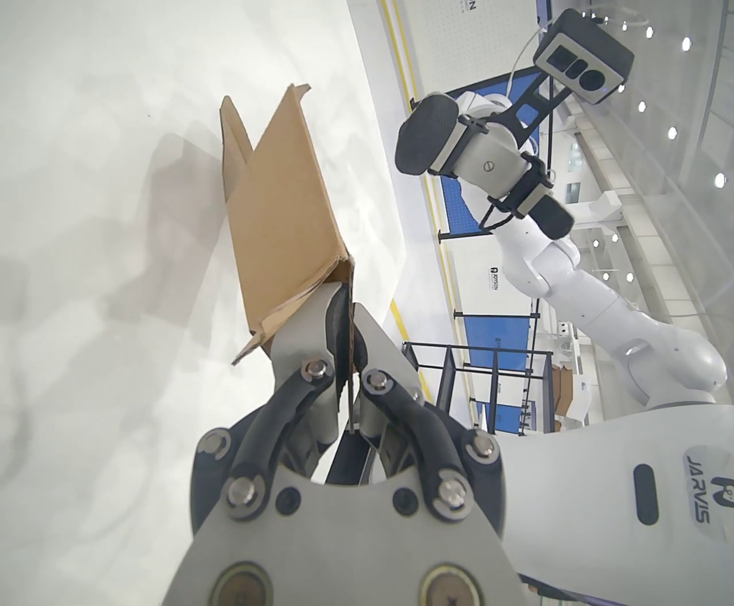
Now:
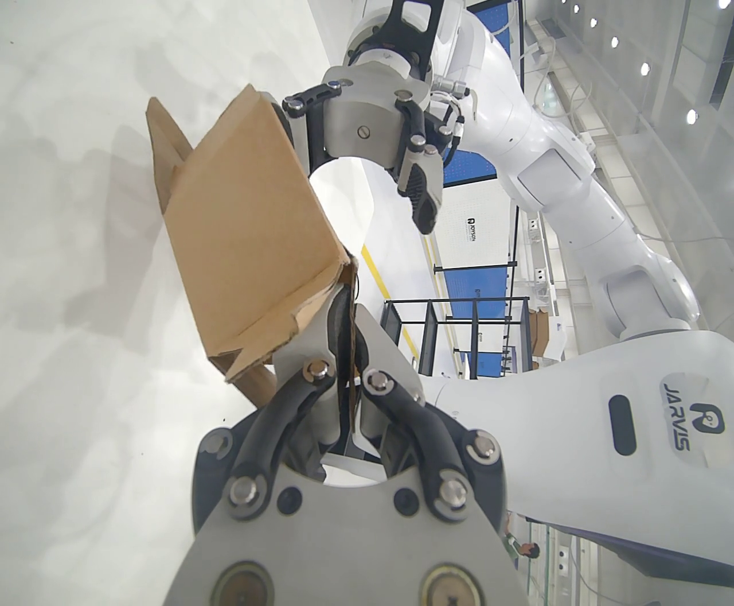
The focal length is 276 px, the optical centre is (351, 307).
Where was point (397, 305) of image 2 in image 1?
[415, 347]
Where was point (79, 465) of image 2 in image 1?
[142, 480]
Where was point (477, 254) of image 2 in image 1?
[498, 303]
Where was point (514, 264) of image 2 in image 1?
[536, 316]
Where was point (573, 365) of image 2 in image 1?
[599, 430]
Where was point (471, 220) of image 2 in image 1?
[494, 269]
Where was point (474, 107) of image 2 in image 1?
hidden
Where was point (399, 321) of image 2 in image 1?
[416, 364]
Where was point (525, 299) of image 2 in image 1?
[548, 354]
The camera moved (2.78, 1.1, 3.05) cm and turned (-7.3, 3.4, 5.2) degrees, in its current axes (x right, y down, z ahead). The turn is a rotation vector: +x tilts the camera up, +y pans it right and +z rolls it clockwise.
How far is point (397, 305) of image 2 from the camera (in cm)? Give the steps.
In image 1: (415, 347)
Lens distortion: small
With the camera's turn undone = (415, 347) rotated by (7.3, -3.4, -5.2) degrees = (399, 306)
Shift in x = 399 - 397 = 2 px, too small to triangulate
Depth by eye ~ 260.5 cm
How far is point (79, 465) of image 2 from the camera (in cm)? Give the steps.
In image 1: (142, 480)
Lens distortion: too large to triangulate
Depth by eye ~ 16.9 cm
